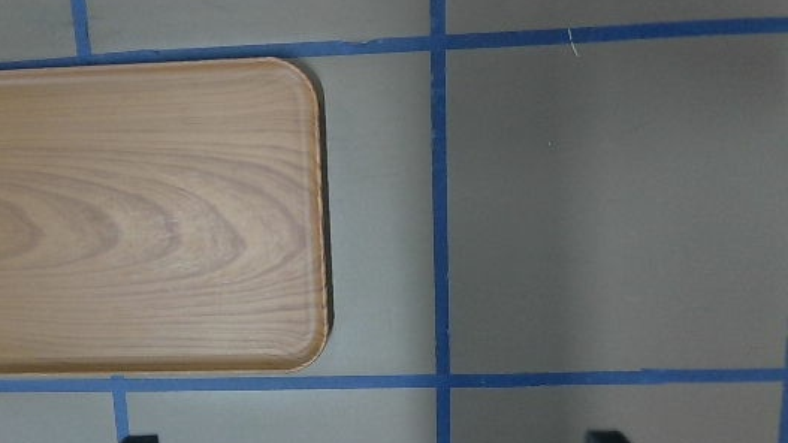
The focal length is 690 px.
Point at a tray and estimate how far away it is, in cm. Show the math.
Position in the image: (105, 220)
Edge pixels: (100, 68), (114, 371)
Span in the image = sqrt((114 - 100)^2 + (371 - 68)^2) = 303 px
Actual span: about 22.3 cm
Depth = focal length * actual span / span in the image = 690 * 22.3 / 303 = 50.8 cm
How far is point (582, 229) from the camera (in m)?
0.474
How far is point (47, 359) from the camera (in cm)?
51.9
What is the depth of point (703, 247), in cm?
47.0
